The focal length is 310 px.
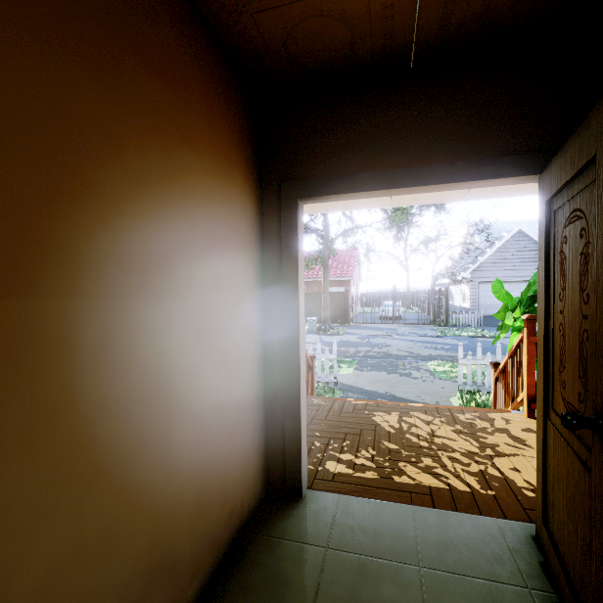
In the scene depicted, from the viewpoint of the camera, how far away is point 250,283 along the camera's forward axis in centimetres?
202

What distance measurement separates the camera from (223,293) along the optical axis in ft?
5.55

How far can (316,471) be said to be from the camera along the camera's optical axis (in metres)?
2.56

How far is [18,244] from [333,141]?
1.87 metres

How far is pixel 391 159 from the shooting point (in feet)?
6.59

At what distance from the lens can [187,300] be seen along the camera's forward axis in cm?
139

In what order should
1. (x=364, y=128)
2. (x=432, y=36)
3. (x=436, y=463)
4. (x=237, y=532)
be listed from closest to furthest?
1. (x=432, y=36)
2. (x=237, y=532)
3. (x=364, y=128)
4. (x=436, y=463)

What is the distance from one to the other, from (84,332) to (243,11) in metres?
1.62

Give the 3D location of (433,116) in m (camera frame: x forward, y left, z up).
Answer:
(1.94, -0.81, 1.14)

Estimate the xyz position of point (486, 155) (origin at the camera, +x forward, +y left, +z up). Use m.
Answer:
(1.87, -1.10, 0.87)

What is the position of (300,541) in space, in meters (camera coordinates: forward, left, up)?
(1.83, 0.01, -1.41)

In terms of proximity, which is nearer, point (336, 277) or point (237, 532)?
point (237, 532)

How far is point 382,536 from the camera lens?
6.08ft

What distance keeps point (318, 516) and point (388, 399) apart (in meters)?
5.03

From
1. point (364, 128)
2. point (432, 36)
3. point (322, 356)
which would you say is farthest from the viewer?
point (322, 356)

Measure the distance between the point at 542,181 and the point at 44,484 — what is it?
8.08 feet

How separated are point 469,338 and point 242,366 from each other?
1752 centimetres

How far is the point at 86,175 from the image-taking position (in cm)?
93

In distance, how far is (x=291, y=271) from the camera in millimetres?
2194

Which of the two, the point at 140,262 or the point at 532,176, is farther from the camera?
the point at 532,176

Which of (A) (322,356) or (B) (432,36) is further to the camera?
(A) (322,356)

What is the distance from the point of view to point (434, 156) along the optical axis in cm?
194

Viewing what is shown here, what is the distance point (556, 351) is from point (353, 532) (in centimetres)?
154
